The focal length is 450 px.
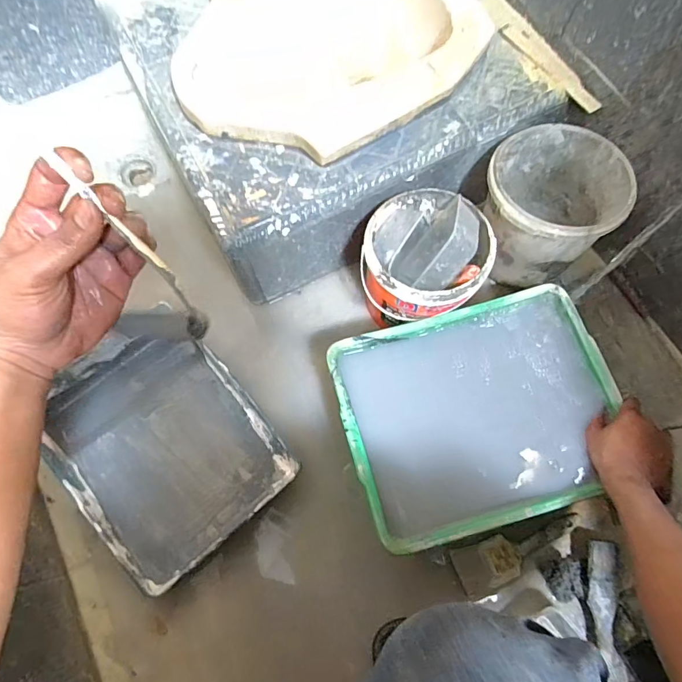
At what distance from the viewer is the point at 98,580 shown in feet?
2.159

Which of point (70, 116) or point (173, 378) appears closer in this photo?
point (173, 378)

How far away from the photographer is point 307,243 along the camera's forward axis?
71.7 centimetres

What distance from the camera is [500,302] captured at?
0.688m

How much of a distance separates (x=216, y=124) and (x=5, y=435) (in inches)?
21.57

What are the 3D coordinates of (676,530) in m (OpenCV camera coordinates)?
(0.345, 0.195, 0.448)

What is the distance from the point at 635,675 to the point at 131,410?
33.39 inches

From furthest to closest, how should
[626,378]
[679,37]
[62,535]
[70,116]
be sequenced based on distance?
[70,116], [626,378], [62,535], [679,37]

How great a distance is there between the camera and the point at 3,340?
29.3 cm

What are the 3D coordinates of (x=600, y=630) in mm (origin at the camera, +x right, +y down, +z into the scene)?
(360, 402, 601)

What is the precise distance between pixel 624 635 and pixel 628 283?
0.570 metres

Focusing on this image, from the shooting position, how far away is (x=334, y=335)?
0.777m

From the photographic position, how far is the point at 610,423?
1.970 feet

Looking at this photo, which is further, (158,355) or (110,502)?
(158,355)

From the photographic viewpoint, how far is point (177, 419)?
736 millimetres

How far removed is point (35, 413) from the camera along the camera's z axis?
311 millimetres

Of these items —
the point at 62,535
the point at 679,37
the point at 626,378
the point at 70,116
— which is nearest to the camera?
the point at 679,37

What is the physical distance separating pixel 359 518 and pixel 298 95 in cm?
67.1

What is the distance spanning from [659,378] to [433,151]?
0.551 meters

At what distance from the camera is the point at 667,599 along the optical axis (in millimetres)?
383

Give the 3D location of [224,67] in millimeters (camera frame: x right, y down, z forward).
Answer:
(-182, -427, 714)

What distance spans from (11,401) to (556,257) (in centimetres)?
71.0

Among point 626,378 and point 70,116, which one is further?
point 70,116
